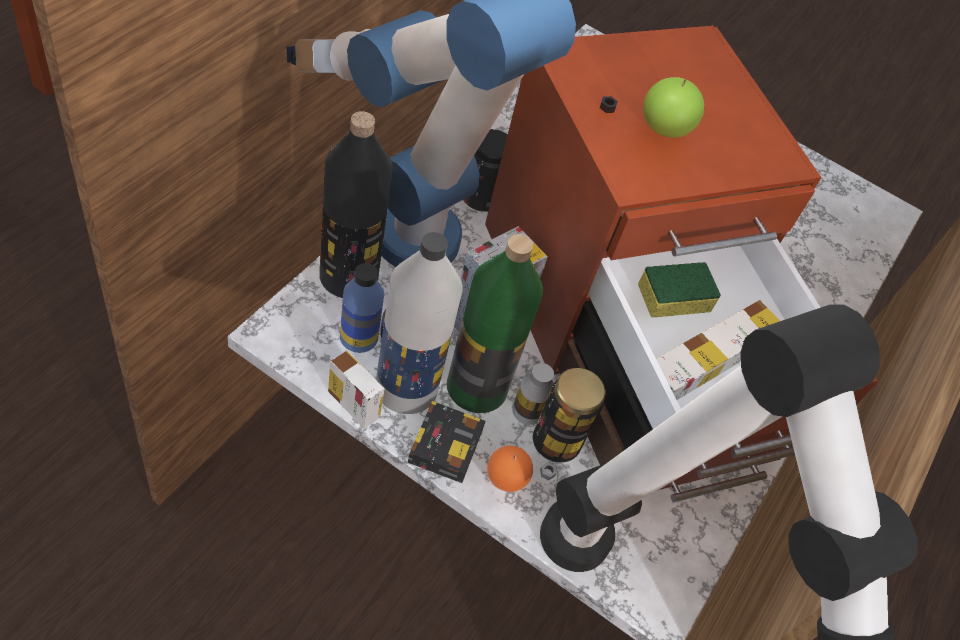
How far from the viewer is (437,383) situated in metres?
1.301

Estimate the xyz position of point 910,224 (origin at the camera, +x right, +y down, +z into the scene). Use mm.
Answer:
(767, -170, 1725)

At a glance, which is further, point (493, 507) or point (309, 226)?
point (309, 226)

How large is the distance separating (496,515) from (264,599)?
3.027 ft

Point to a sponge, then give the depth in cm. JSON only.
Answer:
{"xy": [678, 289], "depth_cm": 124.0}

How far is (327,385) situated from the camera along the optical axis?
4.368ft

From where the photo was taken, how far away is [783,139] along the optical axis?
4.062 ft

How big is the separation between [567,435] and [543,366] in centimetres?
9.8

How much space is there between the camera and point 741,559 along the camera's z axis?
163.7 centimetres

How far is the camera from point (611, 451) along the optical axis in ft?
4.190

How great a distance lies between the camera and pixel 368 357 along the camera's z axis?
1.370 m

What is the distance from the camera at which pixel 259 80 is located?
4.910ft

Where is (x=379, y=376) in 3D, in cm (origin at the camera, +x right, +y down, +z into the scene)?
(-13.5, 7.6, 129.8)

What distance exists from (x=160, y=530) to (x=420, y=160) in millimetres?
1142

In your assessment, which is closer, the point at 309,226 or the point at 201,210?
the point at 201,210

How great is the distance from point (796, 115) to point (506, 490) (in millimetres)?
2393

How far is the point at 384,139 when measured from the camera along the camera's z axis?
6.562 feet

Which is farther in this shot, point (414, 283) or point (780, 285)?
point (780, 285)
